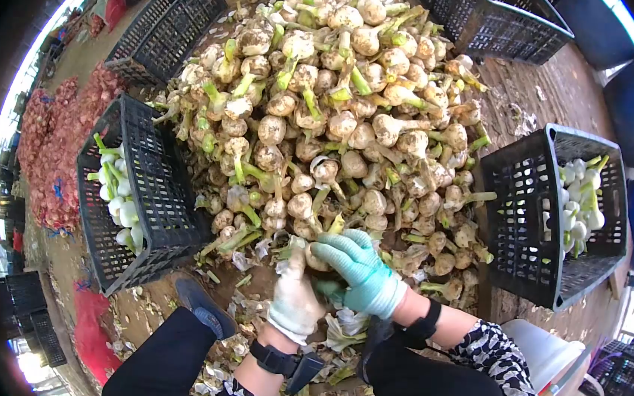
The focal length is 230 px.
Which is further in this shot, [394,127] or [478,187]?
[478,187]

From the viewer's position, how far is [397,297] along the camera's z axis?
0.912 ft

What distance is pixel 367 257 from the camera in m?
0.288

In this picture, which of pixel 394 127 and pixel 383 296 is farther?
pixel 394 127

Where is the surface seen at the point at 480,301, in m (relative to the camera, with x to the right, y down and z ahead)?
(0.410, 0.262, 0.432)

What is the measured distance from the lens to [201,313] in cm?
46.5

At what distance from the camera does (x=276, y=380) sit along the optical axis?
248 mm

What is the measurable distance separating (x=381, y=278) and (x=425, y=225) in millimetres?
248

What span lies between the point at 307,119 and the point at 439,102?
0.248 m

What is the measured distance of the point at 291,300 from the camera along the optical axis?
276mm

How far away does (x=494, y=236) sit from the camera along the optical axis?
384 mm

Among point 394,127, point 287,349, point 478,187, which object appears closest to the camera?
point 287,349

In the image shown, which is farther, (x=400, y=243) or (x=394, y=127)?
(x=400, y=243)

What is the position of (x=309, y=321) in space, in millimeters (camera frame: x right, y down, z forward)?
(-13, 171, 287)

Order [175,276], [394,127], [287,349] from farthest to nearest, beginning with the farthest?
[175,276] → [394,127] → [287,349]

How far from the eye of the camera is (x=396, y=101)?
37.2cm

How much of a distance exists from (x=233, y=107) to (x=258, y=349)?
0.366m

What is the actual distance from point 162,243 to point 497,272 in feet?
2.241

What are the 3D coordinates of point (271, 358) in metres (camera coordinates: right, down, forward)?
(-0.064, 0.211, 0.248)

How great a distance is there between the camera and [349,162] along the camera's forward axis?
44.6cm

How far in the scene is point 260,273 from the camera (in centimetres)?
52.7

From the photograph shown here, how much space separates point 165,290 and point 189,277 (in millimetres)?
170

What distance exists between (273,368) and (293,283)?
12.8 cm
